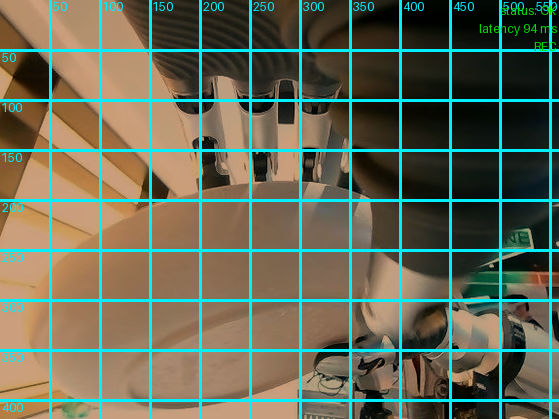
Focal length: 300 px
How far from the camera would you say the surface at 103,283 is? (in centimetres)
9.9
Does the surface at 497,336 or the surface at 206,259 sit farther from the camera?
surface at 497,336
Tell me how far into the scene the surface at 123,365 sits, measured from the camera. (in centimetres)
12.4
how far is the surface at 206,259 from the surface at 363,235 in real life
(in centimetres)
5.7
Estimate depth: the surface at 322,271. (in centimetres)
12.0
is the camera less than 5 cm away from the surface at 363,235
No.
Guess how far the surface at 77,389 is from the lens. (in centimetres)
13.1
